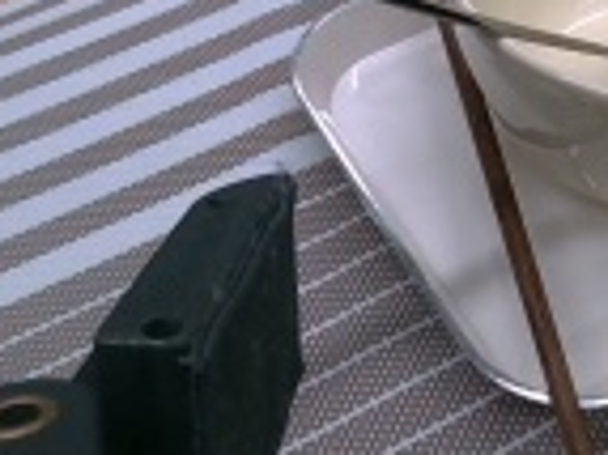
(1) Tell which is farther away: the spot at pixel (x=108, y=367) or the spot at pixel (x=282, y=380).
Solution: The spot at pixel (x=282, y=380).
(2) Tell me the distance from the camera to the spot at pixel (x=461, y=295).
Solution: 22.8 centimetres.
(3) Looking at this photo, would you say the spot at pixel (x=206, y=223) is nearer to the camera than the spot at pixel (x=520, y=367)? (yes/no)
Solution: Yes.
